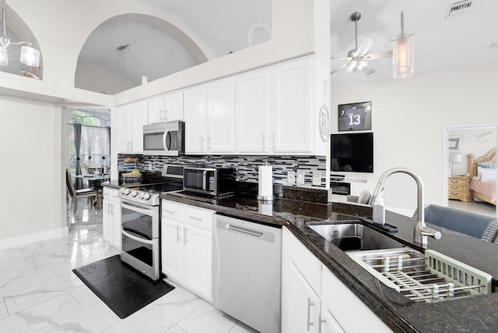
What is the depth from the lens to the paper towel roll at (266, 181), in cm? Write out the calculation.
Opposite edges: (265, 165), (265, 201)
True span across the line of sight ≈ 35.8 cm
Span in the image = 201 - 165 = 36 px
Focal length ≈ 220 px
Distance = focal length × true span / span in the image = 220 × 35.8 / 36 = 218.8 cm
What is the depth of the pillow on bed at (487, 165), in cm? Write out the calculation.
Opposite edges: (477, 165), (496, 166)
True span across the line of sight ≈ 37.2 cm
Span in the image = √((496 - 477)² + (166 - 165)²) = 19 px
Distance = focal length × true span / span in the image = 220 × 37.2 / 19 = 430.7 cm
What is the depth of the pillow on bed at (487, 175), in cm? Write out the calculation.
Opposite edges: (477, 173), (496, 173)
True span across the line of sight ≈ 37.3 cm
Span in the image = 496 - 477 = 19 px
Distance = focal length × true span / span in the image = 220 × 37.3 / 19 = 431.9 cm
